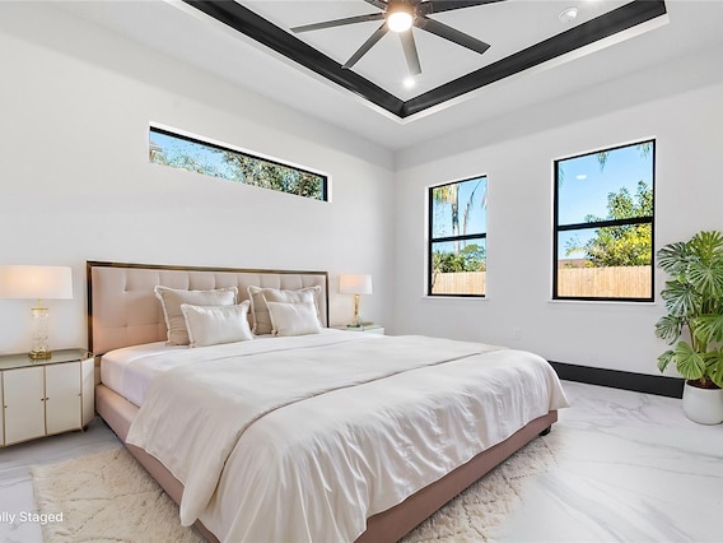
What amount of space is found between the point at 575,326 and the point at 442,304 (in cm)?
165

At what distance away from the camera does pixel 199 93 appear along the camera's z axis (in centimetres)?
368

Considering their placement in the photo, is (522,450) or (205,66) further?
(205,66)

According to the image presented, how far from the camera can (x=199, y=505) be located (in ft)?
4.36

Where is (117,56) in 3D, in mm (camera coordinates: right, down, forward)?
(-2041, -1794, 3174)

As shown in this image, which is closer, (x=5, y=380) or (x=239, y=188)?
(x=5, y=380)

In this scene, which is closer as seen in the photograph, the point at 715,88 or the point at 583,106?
the point at 715,88

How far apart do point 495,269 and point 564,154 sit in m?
1.47

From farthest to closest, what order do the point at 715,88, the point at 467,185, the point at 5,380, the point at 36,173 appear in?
the point at 467,185 → the point at 715,88 → the point at 36,173 → the point at 5,380

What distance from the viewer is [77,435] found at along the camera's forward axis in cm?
261

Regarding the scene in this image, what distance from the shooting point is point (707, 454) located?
2.44m

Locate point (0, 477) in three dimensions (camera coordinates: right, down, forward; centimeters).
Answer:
(-197, 112, 206)

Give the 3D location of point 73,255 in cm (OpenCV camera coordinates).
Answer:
(-224, -12, 293)

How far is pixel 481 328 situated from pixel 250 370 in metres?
3.55

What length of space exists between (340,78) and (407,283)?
9.61 feet

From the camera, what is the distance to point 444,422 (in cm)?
177

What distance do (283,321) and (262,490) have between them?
96.3 inches

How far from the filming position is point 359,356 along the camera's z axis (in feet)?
8.07

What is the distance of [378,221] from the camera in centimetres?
563

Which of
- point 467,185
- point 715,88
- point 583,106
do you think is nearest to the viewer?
point 715,88

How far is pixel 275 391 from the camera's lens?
5.37 ft

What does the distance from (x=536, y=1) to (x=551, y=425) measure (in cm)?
316

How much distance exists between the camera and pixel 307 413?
1.43 meters
